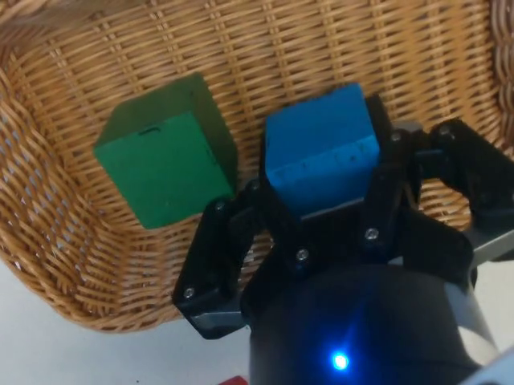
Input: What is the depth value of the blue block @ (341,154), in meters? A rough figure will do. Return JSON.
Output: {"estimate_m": 0.19}
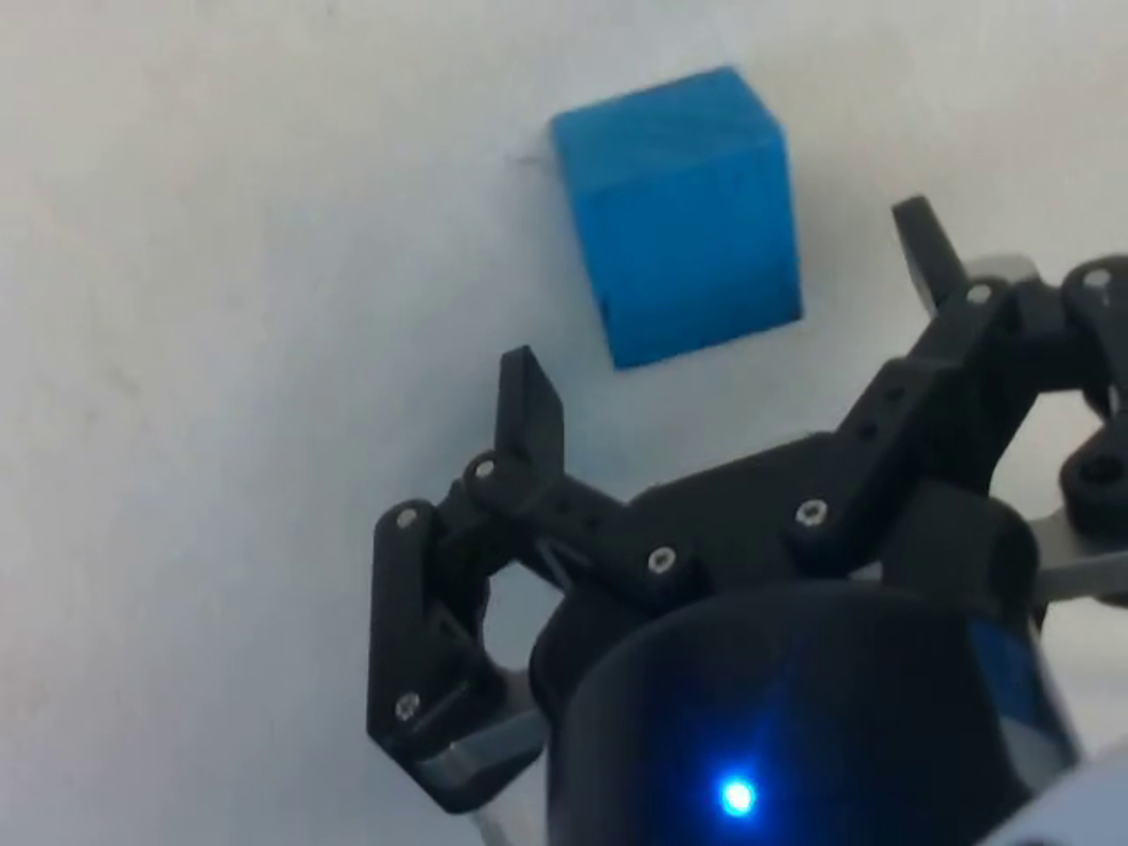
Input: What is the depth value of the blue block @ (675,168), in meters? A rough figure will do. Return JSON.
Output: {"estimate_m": 0.24}
